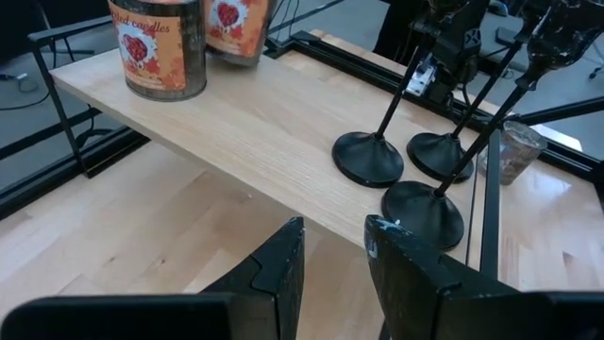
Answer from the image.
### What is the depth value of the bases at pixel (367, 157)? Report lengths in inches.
Approx. 10.6 inches

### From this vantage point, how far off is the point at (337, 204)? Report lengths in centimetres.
Approx. 24.2 centimetres

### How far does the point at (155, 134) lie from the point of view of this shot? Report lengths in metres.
Approx. 0.256 metres

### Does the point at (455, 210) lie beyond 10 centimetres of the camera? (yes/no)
Yes

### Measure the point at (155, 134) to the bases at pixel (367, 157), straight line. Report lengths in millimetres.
Approx. 182 millimetres

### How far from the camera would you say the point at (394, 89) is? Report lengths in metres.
Approx. 0.697 metres

